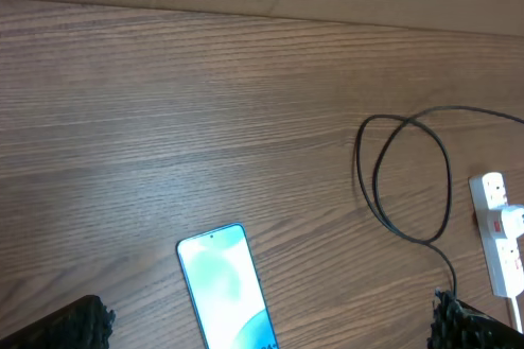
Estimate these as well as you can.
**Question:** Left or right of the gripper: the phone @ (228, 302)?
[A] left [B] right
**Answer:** [A]

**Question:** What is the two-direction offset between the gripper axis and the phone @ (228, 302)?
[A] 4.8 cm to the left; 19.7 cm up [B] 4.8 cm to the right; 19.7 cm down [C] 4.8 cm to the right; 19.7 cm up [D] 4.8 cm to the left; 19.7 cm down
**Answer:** [D]

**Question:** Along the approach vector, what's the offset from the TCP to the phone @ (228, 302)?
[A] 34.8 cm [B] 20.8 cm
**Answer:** [B]

